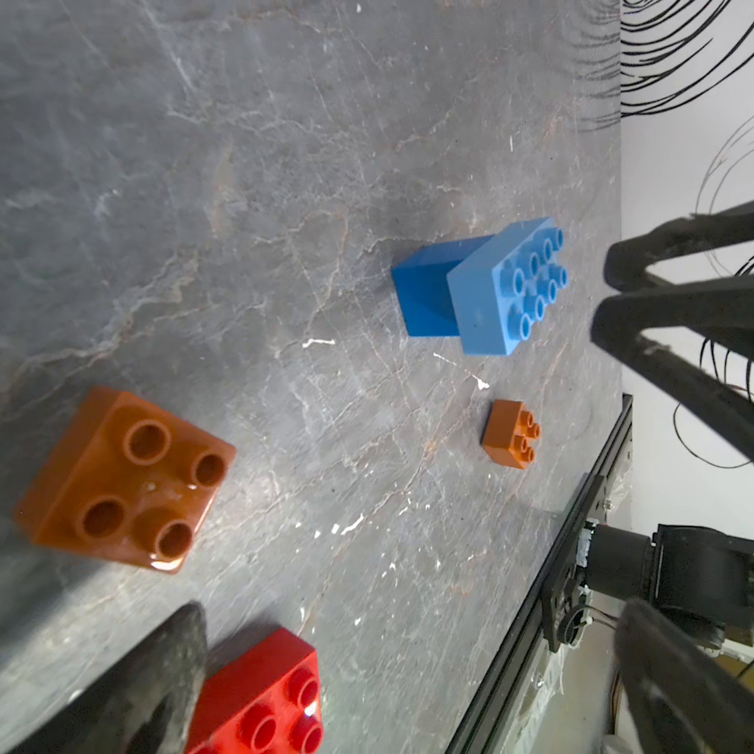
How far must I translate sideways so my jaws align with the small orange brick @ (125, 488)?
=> 6.2 centimetres left
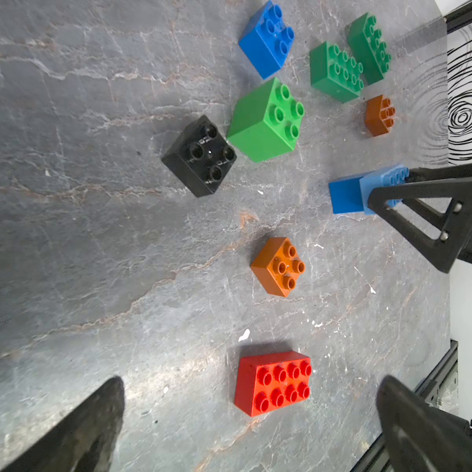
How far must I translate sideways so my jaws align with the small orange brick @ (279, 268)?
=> 2.3 centimetres right
